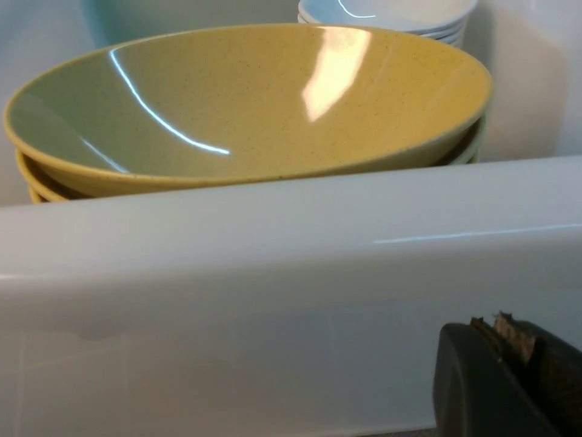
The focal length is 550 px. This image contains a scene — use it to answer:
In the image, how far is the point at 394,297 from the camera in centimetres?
12.0

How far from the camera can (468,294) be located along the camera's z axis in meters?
0.128

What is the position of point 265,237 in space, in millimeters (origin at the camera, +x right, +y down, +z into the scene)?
(-5, 4, 118)

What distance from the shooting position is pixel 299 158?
32.4cm

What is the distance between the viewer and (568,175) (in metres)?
0.132

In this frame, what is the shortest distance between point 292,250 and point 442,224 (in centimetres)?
3.4

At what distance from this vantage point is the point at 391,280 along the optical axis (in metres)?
0.117

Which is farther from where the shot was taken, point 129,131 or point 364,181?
point 129,131

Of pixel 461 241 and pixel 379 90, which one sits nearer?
pixel 461 241

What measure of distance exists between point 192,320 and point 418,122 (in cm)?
20.3

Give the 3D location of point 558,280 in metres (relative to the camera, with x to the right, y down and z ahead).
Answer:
(0.061, 0.014, 0.128)

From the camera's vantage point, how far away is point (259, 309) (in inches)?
4.67

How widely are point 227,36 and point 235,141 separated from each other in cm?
6.6

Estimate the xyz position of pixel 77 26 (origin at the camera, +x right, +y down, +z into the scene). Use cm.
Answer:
(-18.9, -17.0, 48.6)

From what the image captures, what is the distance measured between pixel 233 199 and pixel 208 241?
1.5 centimetres

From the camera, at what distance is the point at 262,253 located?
115 millimetres

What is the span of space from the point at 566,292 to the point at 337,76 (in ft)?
0.754

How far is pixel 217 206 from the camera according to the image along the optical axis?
0.415 feet

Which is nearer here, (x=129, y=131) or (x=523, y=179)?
(x=523, y=179)

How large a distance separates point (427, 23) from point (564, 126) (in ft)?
0.449

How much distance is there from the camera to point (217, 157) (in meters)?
0.324

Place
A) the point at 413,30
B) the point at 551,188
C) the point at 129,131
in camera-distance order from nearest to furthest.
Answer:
1. the point at 551,188
2. the point at 129,131
3. the point at 413,30

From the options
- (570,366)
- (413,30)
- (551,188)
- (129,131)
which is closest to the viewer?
(570,366)
